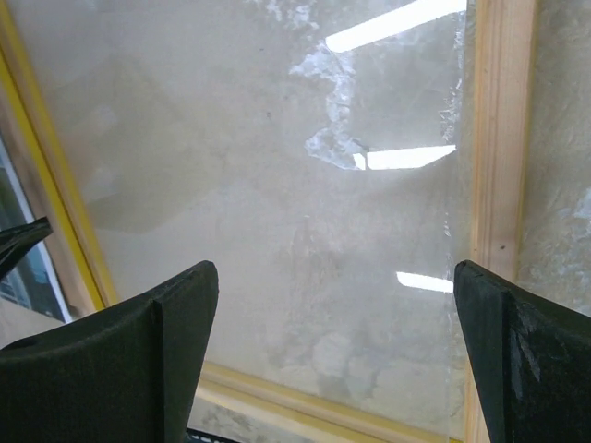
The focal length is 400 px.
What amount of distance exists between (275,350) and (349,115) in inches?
6.84

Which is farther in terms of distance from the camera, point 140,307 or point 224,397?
point 224,397

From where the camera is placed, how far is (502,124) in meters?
0.15

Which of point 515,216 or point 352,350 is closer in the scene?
point 515,216

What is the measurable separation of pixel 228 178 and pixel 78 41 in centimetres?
12.8

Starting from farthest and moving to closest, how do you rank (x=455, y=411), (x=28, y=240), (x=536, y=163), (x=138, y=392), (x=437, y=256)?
(x=28, y=240)
(x=455, y=411)
(x=437, y=256)
(x=536, y=163)
(x=138, y=392)

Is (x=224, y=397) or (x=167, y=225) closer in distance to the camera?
(x=167, y=225)

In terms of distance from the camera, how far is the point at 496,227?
0.541 ft

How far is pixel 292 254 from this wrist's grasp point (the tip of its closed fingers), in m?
0.09

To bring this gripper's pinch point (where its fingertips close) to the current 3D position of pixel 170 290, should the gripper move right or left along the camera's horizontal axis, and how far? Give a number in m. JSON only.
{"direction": "left", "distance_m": 0.049}

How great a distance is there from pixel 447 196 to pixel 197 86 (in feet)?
0.48

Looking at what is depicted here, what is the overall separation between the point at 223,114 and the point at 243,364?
18.7 centimetres

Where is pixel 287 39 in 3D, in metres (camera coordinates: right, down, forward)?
(-0.003, -0.084, 0.187)

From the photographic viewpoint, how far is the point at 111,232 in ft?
1.07

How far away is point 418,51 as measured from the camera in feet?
0.52

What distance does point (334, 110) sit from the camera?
188mm

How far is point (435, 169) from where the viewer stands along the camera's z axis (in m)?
0.17

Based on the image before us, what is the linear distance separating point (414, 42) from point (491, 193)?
0.07 metres

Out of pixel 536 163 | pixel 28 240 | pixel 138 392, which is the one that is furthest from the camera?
pixel 28 240

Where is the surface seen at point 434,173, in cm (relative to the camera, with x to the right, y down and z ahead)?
(6.2, -2.2, 17.5)

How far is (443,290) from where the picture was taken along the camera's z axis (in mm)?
195

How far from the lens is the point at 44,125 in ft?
1.02

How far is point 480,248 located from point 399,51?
93 millimetres

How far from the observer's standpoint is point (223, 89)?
0.713 ft

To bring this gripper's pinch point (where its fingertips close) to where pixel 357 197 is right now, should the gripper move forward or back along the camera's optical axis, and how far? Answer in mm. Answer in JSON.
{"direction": "forward", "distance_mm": 52}

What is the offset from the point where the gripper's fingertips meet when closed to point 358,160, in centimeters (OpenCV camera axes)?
(1.6, -4.7, 4.3)

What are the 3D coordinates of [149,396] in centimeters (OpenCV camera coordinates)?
(-3.5, 4.2, 9.9)
